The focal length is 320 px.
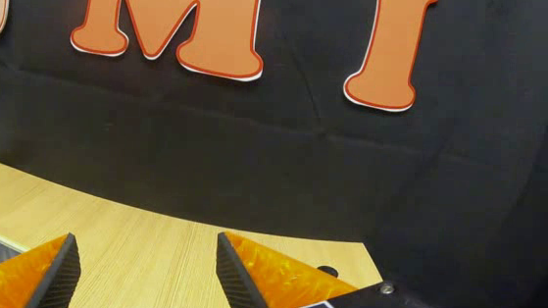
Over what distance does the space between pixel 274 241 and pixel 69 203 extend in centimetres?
48.4

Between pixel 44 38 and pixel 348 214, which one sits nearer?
pixel 44 38

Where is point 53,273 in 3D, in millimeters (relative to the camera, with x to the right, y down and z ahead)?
(-80, 60, 96)

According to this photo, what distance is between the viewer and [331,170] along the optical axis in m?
0.652

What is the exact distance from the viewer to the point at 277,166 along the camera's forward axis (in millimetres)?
635

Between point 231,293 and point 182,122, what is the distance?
1.602 ft

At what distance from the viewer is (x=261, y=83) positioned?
54.8 centimetres

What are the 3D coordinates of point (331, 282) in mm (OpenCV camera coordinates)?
(28, 58, 118)

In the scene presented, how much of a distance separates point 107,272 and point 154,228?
0.591 feet

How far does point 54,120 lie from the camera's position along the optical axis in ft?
1.790

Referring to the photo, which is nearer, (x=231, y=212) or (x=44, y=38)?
(x=44, y=38)

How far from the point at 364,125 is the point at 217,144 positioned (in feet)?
0.961

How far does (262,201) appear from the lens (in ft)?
2.222

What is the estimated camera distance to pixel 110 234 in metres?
0.559

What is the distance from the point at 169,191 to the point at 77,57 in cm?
37.4

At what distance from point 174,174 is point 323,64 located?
37.9 centimetres

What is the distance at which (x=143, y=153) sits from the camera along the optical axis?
1.967 feet

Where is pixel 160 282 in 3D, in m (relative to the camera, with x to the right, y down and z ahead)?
(-0.174, 0.267, 0.496)

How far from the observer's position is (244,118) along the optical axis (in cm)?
57.8

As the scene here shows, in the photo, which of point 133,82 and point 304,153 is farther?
point 304,153

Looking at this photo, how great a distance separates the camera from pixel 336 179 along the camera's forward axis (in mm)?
664
